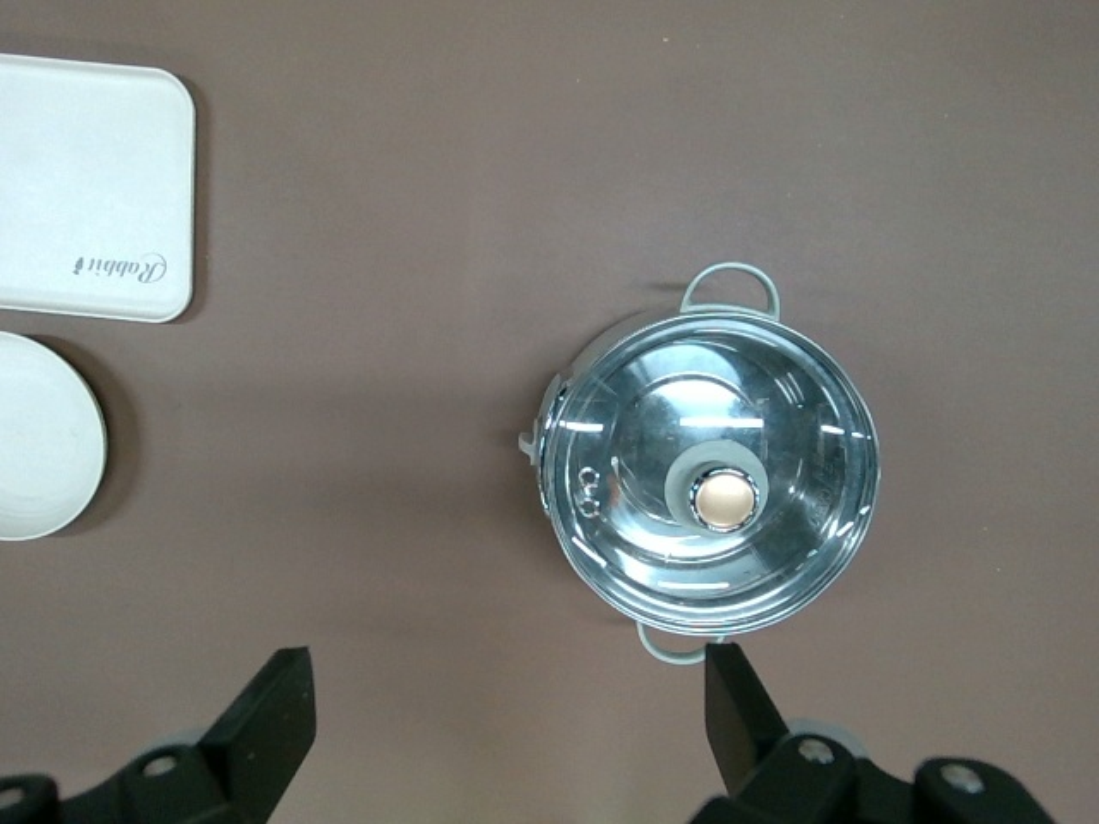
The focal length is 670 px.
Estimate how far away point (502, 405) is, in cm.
61.4
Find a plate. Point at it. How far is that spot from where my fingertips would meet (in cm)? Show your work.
Where the fingertips would meet: at (509, 656), depth ≈ 16.4 cm
Plate: at (52, 419), depth ≈ 62.9 cm
Forward = object depth − fingertip depth = 62.9 − 16.4 = 46.5 cm
Right of the fingertips ≈ -46.8 cm
Down from the fingertips ≈ -5.5 cm
Total distance = √(forward² + right² + down²) = √(46.5² + (-46.8)² + (-5.5)²) = 66.2 cm
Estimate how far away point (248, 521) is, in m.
0.640
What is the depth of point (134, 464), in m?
0.637
